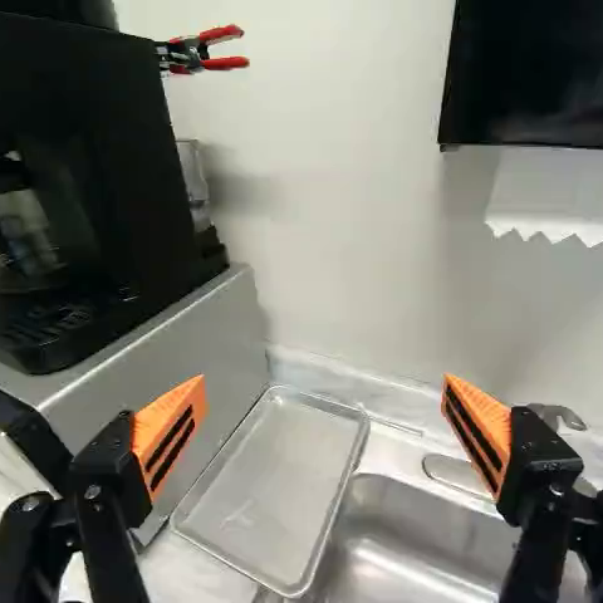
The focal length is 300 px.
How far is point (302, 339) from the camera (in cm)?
66.6
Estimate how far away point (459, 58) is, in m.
0.187
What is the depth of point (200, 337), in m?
0.444
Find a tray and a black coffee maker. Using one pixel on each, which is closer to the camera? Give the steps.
Tray: at (261, 508), depth ≈ 49.3 cm
Black coffee maker: at (40, 132), depth ≈ 25.5 cm
Depths: 25.5 < 49.3
Answer: black coffee maker
